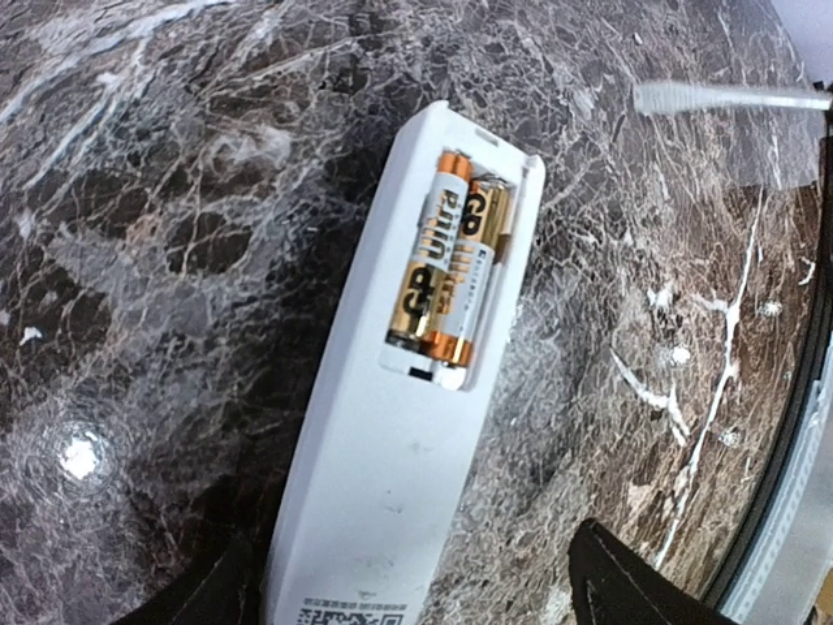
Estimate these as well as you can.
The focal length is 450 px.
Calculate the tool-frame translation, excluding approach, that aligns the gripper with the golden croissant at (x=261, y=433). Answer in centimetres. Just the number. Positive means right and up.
Golden croissant not found.
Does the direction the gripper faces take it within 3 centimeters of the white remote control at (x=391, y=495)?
Yep.
